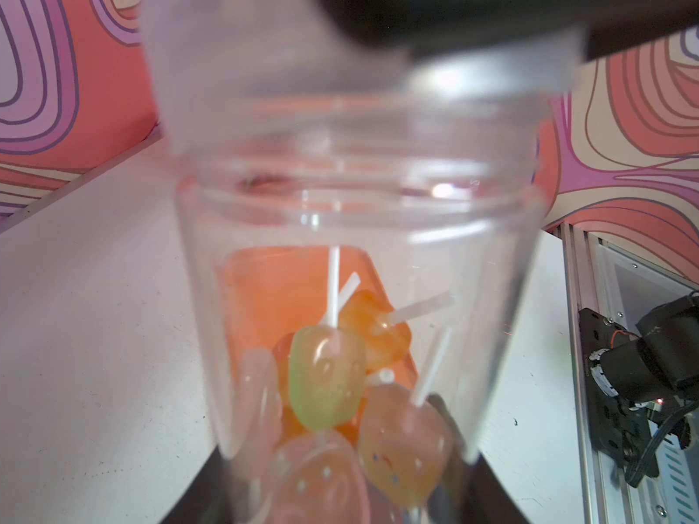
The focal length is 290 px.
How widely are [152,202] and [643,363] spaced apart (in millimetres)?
646

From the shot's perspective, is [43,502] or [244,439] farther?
[43,502]

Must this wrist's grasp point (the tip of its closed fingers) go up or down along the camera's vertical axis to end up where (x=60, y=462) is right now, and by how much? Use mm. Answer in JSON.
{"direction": "down", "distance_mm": 106}

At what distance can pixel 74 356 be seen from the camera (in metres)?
0.265

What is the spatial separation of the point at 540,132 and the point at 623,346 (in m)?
0.347

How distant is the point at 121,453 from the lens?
23.8 cm

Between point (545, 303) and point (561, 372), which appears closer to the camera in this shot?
point (561, 372)

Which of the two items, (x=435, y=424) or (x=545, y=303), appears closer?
(x=435, y=424)

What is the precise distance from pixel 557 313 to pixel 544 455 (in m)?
0.209

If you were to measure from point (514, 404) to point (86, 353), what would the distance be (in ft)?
1.555

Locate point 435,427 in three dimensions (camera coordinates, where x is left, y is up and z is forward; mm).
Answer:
(-24, -45, 88)

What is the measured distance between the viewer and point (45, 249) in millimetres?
313

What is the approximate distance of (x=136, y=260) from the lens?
33.6 cm

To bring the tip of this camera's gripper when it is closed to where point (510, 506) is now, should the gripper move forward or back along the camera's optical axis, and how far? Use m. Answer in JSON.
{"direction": "back", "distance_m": 0.032}

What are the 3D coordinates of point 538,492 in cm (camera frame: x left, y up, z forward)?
(-19.2, -22.3, 32.5)

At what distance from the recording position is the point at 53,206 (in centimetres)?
34.3

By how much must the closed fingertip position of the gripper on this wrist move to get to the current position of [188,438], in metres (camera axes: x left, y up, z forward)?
(0.139, -0.102, 0.162)

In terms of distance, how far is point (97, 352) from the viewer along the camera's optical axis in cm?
27.3

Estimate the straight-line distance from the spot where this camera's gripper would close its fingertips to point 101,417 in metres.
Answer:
0.276

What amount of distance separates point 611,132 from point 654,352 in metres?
0.340

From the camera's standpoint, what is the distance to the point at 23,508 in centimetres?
20.4

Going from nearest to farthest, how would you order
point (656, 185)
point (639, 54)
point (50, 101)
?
point (50, 101) → point (639, 54) → point (656, 185)

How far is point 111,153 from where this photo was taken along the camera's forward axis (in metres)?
0.429

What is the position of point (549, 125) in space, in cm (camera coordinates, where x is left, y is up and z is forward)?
(-34.4, 22.2, 53.8)

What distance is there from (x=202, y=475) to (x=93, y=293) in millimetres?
345

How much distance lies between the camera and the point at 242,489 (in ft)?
0.260

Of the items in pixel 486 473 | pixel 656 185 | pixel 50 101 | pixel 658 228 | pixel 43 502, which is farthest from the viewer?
pixel 658 228
